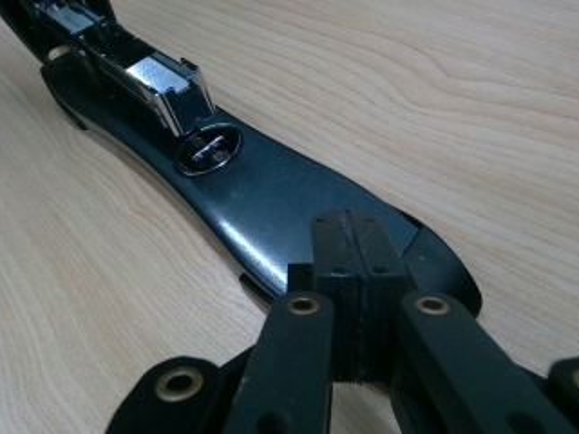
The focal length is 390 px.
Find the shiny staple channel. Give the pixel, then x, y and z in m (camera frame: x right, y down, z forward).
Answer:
[156, 84], at (-0.045, -0.045, 0.135)

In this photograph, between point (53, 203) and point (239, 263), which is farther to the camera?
point (53, 203)

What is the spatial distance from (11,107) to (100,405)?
7.51 inches

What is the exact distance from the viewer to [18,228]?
6.70 inches

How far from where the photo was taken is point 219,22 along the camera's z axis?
0.247 m

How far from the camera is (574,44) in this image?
0.176 metres

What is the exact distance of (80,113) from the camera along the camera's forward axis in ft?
0.604

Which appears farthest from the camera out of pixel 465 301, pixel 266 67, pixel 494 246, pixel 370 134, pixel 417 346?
pixel 266 67

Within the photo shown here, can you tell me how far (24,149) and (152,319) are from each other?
0.132m

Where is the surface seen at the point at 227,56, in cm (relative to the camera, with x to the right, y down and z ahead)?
(-3.5, -9.0, 22.2)

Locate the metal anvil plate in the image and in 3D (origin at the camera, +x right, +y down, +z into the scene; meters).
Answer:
[210, 150], at (-0.030, -0.025, 0.151)

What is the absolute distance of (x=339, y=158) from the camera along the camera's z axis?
0.527 feet

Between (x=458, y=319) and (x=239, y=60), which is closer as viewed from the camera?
(x=458, y=319)

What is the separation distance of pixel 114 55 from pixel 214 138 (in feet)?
0.167

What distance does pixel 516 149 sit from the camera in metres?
0.147

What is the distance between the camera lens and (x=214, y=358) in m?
0.121

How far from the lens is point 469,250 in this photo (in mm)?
126

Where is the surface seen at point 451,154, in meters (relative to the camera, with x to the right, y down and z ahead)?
(0.064, -0.025, 0.151)

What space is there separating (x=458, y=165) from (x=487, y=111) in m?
0.034
